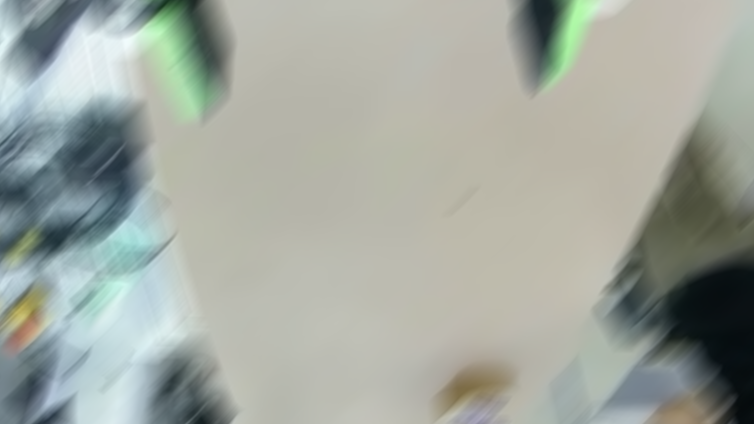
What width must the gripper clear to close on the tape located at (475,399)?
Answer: From the image, the width of the tape located at (475,399) is estimated at 10.6 cm.
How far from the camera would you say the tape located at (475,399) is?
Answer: From where the picture was taken, the tape located at (475,399) is about 89.5 cm away.
